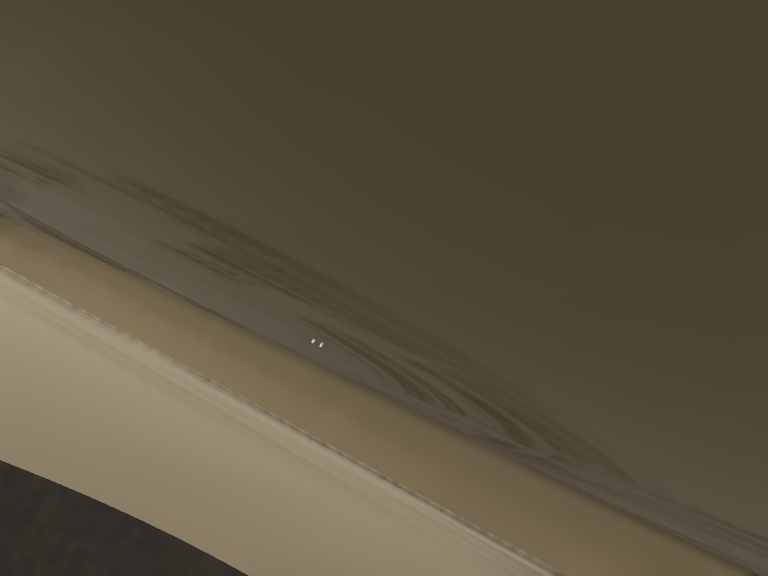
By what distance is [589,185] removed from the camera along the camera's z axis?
0.710ft

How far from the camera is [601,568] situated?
0.907m

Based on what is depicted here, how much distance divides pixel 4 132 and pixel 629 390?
0.846m

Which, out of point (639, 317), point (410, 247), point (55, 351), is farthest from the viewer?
point (410, 247)

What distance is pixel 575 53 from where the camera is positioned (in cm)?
16.5

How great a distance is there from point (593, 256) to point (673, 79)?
11.9 cm

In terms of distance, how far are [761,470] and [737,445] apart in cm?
5.4

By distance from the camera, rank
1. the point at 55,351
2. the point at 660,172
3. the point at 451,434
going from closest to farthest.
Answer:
the point at 55,351 < the point at 660,172 < the point at 451,434

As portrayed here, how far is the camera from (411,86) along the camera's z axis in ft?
0.707

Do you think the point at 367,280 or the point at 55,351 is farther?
the point at 367,280

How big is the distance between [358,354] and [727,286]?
0.652 m

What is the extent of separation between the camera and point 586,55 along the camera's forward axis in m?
0.164

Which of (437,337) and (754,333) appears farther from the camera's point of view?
(437,337)

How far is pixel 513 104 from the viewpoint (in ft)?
0.646

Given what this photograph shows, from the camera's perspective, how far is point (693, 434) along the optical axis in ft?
1.372

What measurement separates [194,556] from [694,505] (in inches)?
40.11

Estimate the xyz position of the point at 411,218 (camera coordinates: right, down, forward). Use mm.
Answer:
(19, -48, 322)

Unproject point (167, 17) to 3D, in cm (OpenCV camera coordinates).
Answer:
(-12.0, -15.0, 25.7)

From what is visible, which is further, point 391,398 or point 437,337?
point 391,398

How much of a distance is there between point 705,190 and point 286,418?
110.8 centimetres

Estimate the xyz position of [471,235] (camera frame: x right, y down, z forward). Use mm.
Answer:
(57, -34, 304)

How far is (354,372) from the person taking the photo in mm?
1037

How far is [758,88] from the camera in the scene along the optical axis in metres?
0.147
